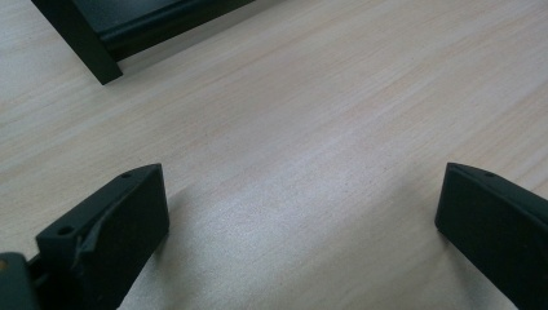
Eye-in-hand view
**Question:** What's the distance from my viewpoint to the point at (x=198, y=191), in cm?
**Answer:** about 10.7 cm

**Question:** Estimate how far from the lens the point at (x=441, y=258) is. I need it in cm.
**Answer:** about 9.7 cm

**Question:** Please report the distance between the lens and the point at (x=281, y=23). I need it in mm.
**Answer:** about 148 mm

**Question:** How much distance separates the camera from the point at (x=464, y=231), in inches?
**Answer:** about 3.0 in

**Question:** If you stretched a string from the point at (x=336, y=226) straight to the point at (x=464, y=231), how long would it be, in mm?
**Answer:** about 39 mm

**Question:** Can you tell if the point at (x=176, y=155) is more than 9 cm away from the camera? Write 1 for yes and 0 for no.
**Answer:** 1

